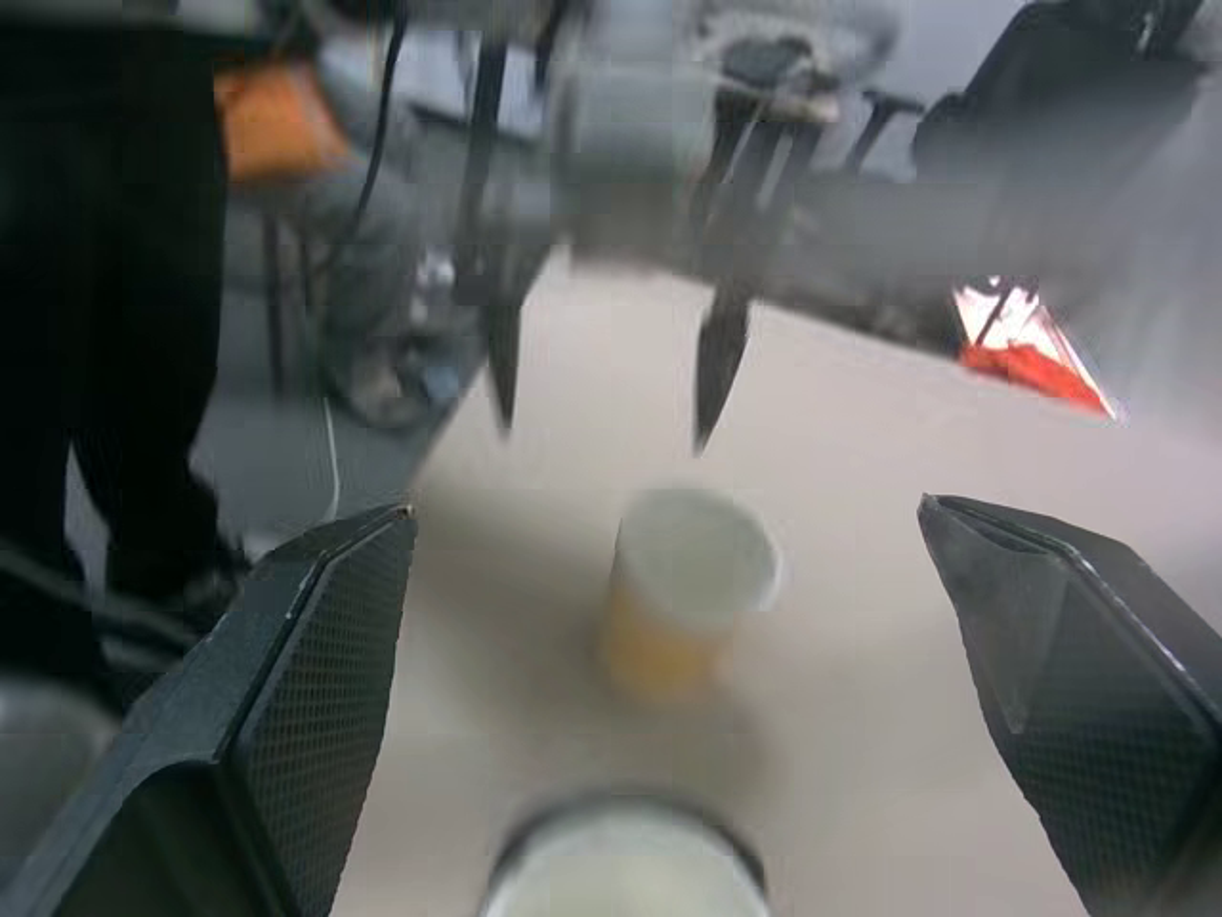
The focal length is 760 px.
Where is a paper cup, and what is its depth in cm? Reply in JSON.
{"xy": [697, 564], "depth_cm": 32.0}
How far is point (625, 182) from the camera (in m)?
0.222
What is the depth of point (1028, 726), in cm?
7.8
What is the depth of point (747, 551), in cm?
32.6
